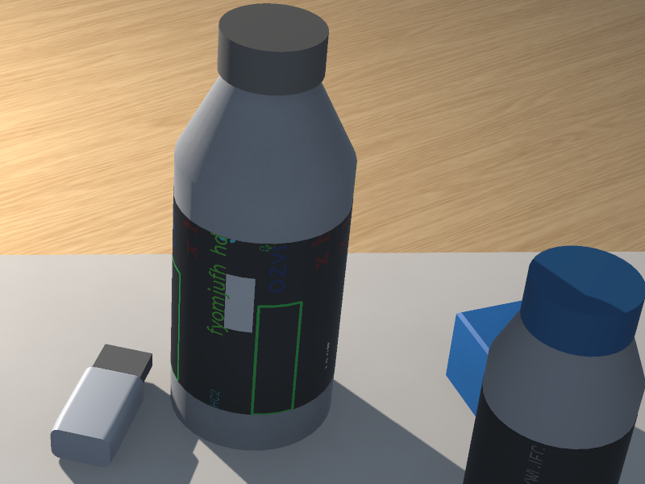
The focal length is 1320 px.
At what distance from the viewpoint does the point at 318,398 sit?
1.357 ft

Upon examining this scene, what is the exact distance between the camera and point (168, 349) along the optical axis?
44.9 cm

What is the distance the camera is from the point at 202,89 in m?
1.272

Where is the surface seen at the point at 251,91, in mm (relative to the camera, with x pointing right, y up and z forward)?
(-19, 40, 354)

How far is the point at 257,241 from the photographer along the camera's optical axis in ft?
1.203

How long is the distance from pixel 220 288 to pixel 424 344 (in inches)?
4.25

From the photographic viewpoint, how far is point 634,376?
13.41 inches

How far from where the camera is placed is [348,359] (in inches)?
17.80

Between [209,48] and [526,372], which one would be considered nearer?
[526,372]

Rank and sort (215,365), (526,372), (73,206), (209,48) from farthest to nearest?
(209,48) > (73,206) > (215,365) > (526,372)

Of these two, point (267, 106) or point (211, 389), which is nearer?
point (267, 106)

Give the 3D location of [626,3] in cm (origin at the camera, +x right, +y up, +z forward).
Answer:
(35.1, 27.5, 152.2)

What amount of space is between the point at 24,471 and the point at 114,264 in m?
0.109

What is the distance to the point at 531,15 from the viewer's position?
58.02 inches

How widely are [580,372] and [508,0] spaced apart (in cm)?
122.0

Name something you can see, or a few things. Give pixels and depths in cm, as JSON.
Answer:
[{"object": "bottle", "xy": [563, 375], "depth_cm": 33.3}]

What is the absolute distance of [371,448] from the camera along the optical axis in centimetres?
41.7
